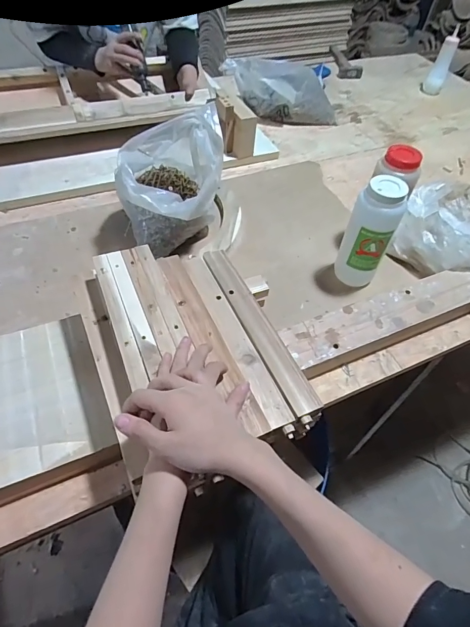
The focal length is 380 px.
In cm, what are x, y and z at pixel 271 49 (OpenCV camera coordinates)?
(18.6, -136.0, 193.9)

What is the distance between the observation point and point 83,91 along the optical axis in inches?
42.09

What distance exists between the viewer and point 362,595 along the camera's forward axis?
0.948 ft

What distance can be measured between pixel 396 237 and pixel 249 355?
49.5 cm

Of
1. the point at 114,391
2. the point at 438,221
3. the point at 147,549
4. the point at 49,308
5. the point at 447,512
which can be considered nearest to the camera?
the point at 147,549

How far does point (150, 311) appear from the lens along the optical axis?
19.18 inches

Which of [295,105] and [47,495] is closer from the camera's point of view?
[47,495]

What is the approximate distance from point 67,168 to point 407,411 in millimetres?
1361

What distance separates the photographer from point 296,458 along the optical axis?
87.6 cm

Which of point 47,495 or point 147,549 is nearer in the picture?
point 147,549

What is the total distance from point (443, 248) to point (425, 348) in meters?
0.214

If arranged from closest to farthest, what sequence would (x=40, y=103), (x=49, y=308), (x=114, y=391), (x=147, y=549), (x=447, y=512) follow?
(x=147, y=549)
(x=114, y=391)
(x=49, y=308)
(x=40, y=103)
(x=447, y=512)

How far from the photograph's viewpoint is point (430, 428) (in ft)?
4.679

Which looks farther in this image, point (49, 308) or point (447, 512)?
point (447, 512)

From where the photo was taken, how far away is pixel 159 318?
0.481m

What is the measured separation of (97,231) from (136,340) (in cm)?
46.0

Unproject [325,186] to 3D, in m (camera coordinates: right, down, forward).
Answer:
(0.235, -0.329, 0.976)

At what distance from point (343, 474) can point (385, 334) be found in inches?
33.73

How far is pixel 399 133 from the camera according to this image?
1180 millimetres

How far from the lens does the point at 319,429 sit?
0.918 m

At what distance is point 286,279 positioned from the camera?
780mm

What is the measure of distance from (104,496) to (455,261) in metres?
0.755

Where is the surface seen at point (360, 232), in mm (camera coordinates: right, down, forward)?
(223, -144, 670)
